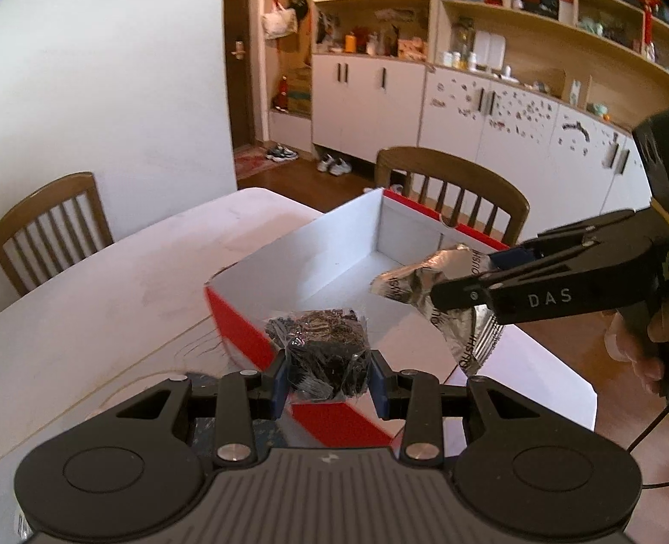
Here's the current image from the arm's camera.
How far does the surface at 499,37 lie from the point of view of this shot?
Answer:
Depth: 55.0 in.
What's the camera's distance to the surface at 151,374?
Answer:
Maybe 12.6 in.
What's the distance to the surface at 119,135 from the camera position?
Answer:
Close to 34.7 in.
is the surface at 176,286 more distant from the lens than the surface at 329,19
Answer:
nope
